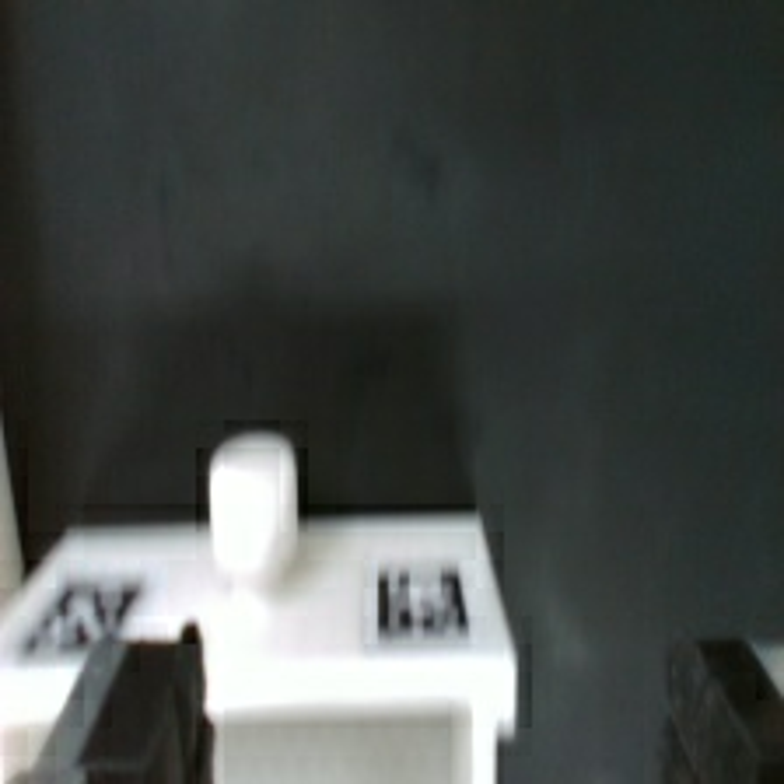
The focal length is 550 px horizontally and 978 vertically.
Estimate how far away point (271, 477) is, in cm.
12.4
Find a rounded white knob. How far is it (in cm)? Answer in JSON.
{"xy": [250, 474], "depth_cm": 12.3}
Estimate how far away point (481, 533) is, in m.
0.150
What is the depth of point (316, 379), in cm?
14.9
